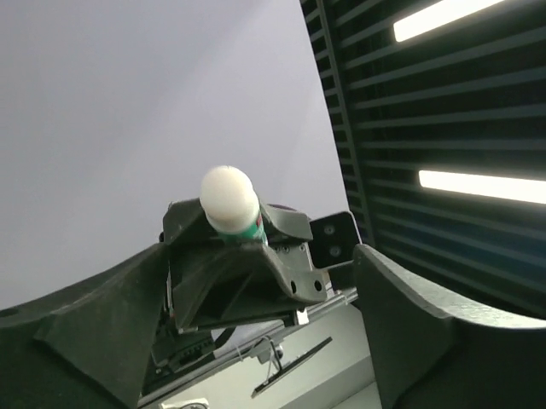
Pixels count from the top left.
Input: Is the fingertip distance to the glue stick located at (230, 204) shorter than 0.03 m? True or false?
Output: false
